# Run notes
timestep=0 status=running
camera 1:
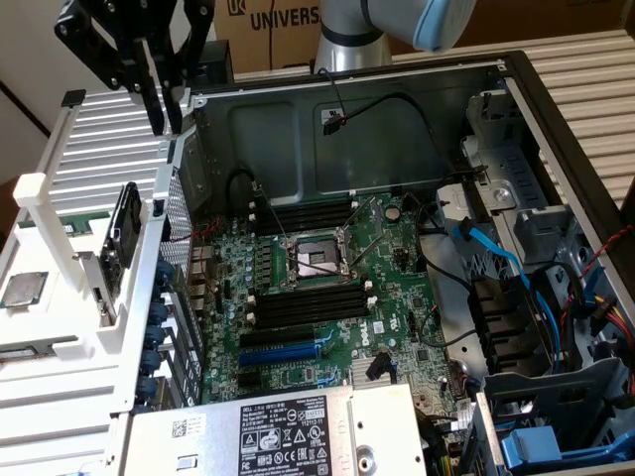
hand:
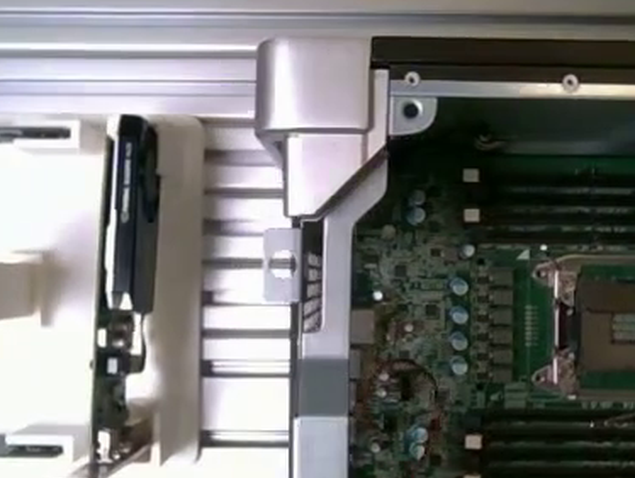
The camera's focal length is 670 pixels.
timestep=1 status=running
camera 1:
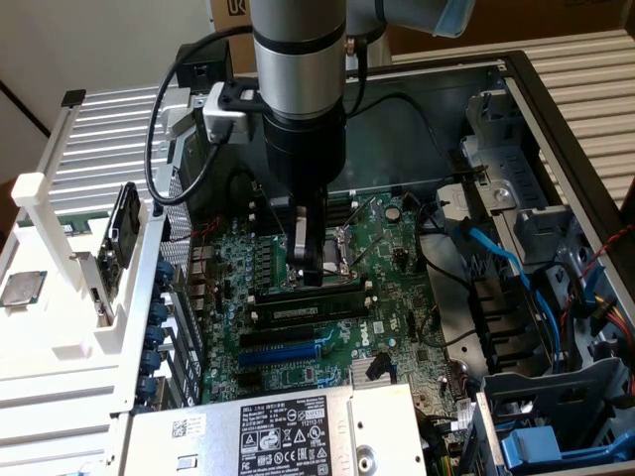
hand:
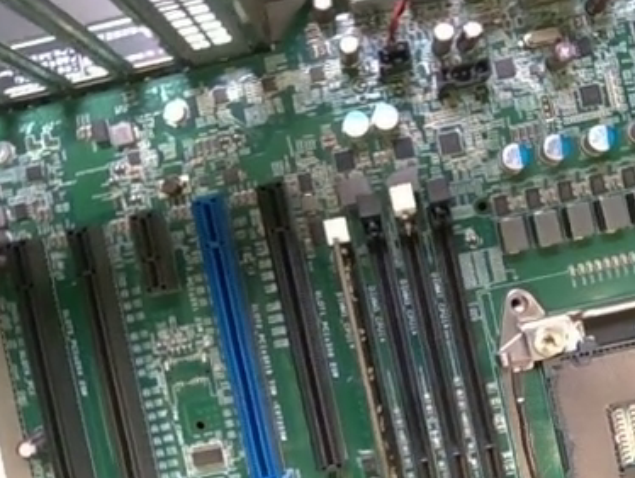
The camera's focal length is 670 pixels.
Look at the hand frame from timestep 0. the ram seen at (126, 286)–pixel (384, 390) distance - 13.9 cm
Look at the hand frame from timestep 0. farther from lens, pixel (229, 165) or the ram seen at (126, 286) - pixel (229, 165)
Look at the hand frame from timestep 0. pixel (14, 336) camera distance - 37.6 cm
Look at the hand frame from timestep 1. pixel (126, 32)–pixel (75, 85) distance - 4.0 cm
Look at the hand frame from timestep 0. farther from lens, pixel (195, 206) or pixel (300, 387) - pixel (195, 206)
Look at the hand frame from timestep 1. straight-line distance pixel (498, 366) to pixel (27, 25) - 16.3 cm
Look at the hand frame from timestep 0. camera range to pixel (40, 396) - 37.4 cm
